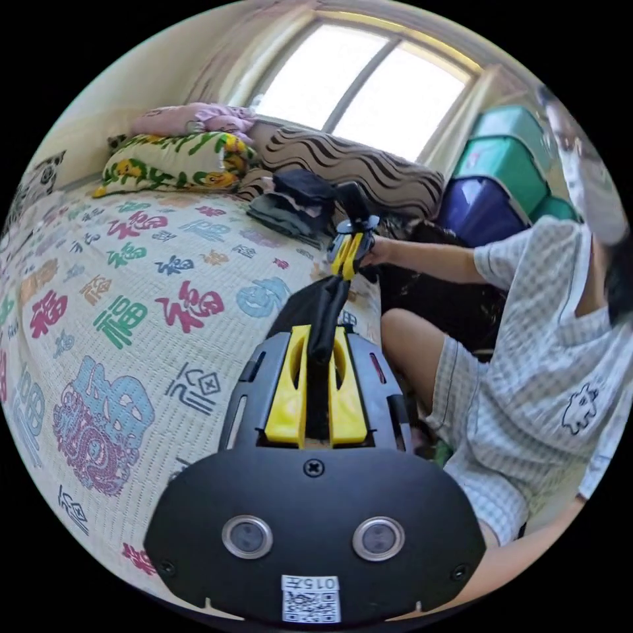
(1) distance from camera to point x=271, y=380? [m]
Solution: 0.082 meters
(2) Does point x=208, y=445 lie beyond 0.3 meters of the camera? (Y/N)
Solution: N
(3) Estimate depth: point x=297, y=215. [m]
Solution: 0.694 meters
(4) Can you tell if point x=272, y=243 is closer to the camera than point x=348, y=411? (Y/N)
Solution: N
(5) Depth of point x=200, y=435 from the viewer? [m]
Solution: 0.178 meters
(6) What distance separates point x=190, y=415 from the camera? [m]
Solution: 0.188 meters
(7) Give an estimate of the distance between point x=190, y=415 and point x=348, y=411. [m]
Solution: 0.230 meters
